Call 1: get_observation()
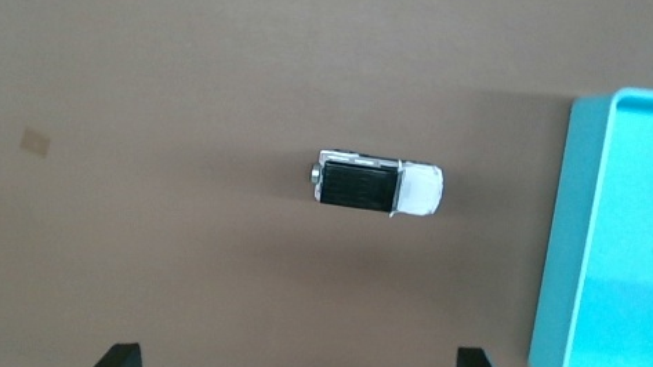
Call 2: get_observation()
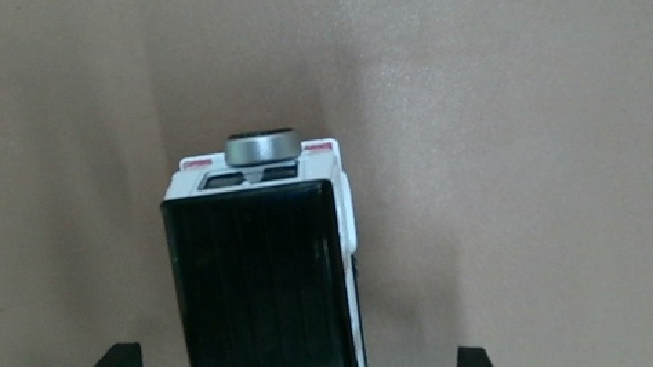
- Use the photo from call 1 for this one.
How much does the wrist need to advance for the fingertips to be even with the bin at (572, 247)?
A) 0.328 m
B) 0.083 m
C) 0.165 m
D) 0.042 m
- A
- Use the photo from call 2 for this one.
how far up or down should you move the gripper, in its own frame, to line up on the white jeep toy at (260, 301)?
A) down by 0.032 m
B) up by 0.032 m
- B
